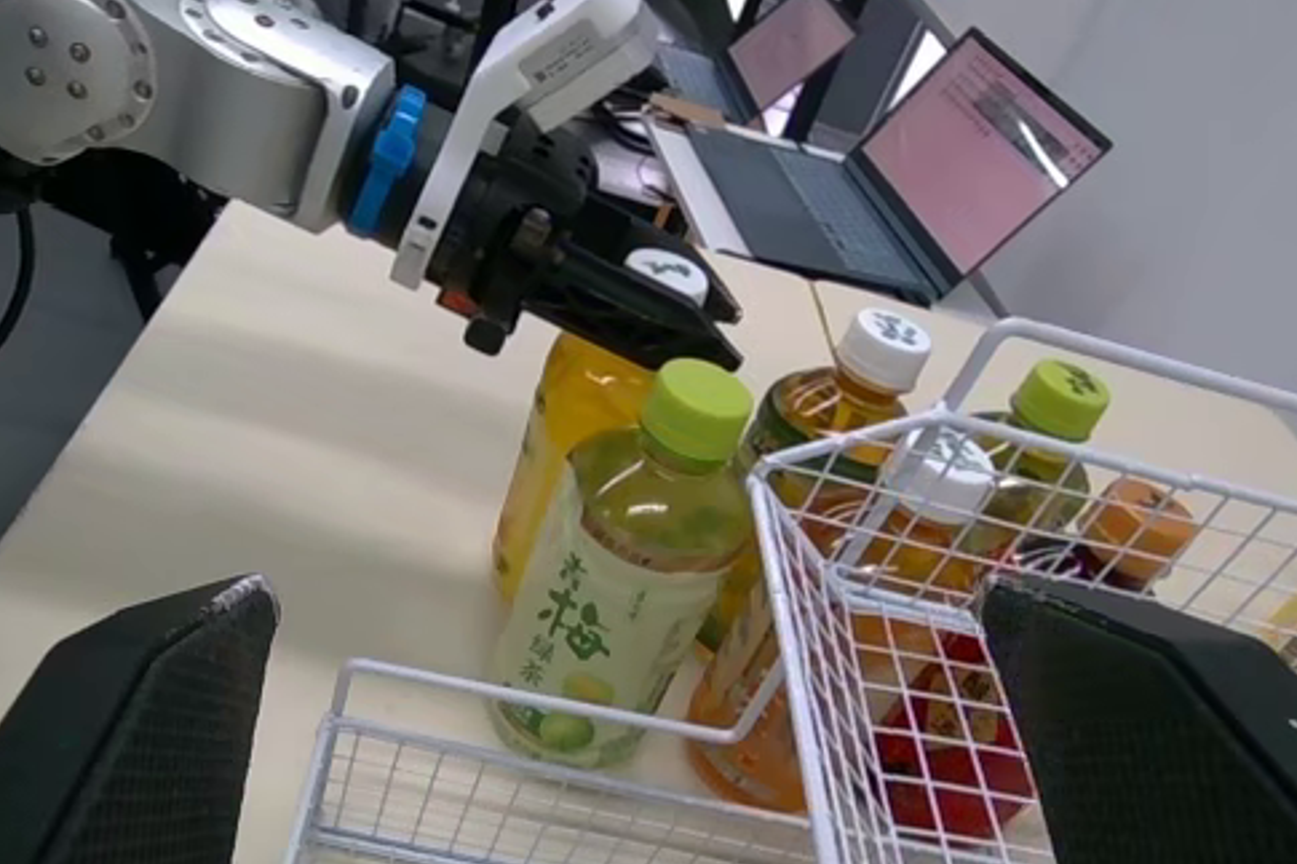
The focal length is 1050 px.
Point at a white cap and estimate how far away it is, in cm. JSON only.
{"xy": [886, 346], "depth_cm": 35.3}
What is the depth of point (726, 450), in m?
0.301
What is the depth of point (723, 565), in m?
0.316
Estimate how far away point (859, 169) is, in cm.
123.3
